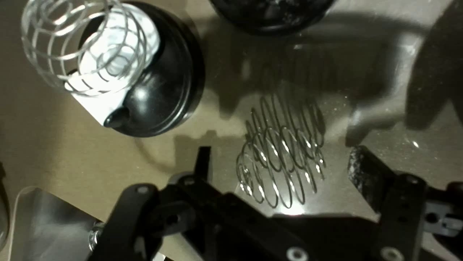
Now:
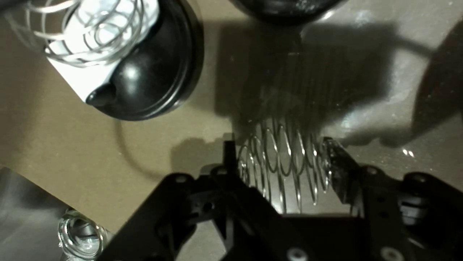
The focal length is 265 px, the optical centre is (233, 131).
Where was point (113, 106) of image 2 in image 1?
[128, 126]
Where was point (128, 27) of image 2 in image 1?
[135, 58]
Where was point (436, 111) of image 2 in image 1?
[428, 103]
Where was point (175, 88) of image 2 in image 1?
[182, 104]
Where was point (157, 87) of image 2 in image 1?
[165, 105]
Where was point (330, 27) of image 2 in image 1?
[319, 34]
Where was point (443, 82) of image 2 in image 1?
[431, 74]
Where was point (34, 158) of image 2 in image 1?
[63, 178]
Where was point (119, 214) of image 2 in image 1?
hidden
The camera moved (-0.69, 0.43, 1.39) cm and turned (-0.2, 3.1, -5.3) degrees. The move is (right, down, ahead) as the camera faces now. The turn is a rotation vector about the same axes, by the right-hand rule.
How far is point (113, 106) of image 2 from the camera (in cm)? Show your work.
Same point in image 1: (128, 126)
Lens distortion: small
With the camera's turn undone = (128, 126) rotated by (0.2, -3.1, 5.3) degrees = (112, 114)
Shift in y = 114 - 106 = 8 px, too small to triangulate
Depth ≈ 17.3 cm
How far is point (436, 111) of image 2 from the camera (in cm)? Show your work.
Same point in image 1: (428, 103)
Lens distortion: small
With the camera's turn undone = (428, 103) rotated by (0.2, -3.1, 5.3) degrees = (408, 120)
Shift in x = 408 - 436 = -28 px
Pixels from centre = 408 - 233 = 175 px
Depth = (focal length × move right - pixels from centre × move ahead) / shift = (265 × (-0.69) - 175 × 1.39) / (-28) = (-182.85 - 243.25) / (-28) = -426.1 / (-28) = 15.2 cm
